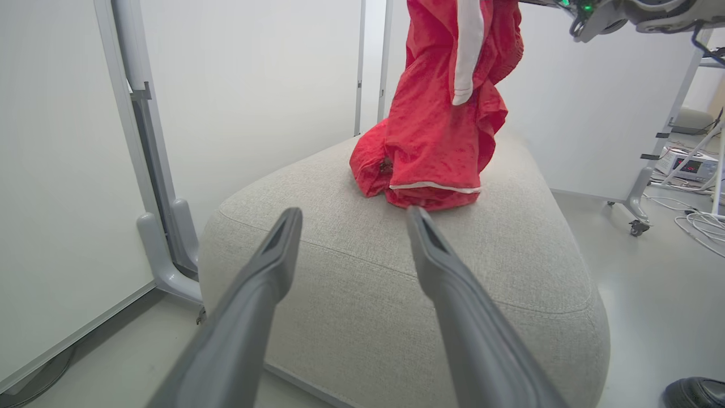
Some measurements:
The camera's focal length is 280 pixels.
Tell me which of the spot at pixel (427,114) and the spot at pixel (509,146) is more distant from the lens.
the spot at pixel (509,146)
Tell me which of the spot at pixel (238,24) and the spot at pixel (476,103) is more distant from the lens.
the spot at pixel (238,24)
Tell me which of the spot at pixel (384,76) and the spot at pixel (314,362) is more distant from the lens.
the spot at pixel (384,76)
Please tell me the depth of the spot at pixel (139,335) as seen from the camera.
around 58 centimeters
